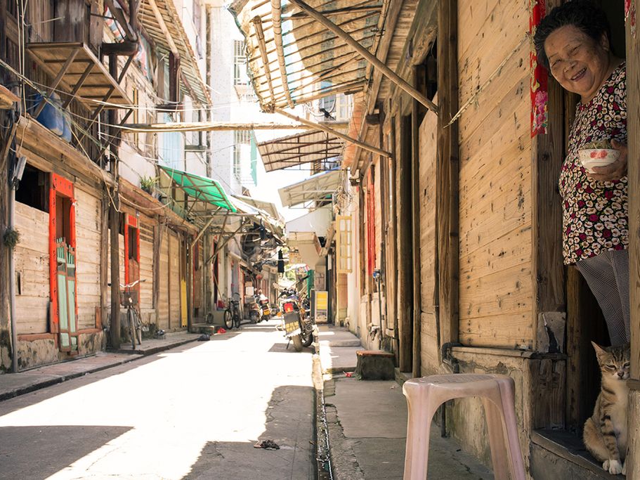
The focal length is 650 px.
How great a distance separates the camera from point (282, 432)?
5.56 m

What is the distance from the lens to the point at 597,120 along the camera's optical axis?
2.55m

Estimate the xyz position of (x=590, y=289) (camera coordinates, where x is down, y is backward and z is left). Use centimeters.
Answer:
(22, -295, -122)

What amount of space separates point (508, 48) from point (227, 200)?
1614 cm

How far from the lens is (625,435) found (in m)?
2.35

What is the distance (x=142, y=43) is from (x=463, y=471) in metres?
16.3

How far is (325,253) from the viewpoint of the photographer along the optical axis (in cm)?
2762

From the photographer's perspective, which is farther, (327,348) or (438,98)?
(327,348)

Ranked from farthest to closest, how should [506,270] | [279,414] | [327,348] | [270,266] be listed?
[270,266], [327,348], [279,414], [506,270]

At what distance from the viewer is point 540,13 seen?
3.15 meters

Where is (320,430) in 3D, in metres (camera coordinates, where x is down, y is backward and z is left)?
(1.72, -5.88, -0.01)

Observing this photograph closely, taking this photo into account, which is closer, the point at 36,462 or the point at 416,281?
the point at 36,462

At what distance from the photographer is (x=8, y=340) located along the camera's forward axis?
9281 millimetres

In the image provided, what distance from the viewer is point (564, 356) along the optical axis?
3.10 metres

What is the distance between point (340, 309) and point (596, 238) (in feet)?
70.4

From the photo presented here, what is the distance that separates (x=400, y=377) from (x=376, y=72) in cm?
383

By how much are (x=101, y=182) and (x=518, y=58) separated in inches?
464

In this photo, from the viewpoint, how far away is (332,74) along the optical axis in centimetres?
874

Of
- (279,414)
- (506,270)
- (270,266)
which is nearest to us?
(506,270)

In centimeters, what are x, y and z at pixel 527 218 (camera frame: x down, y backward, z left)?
(-11, -337, -107)

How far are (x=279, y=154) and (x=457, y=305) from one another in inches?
550

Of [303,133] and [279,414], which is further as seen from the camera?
[303,133]

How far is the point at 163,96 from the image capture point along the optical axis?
20.6 meters
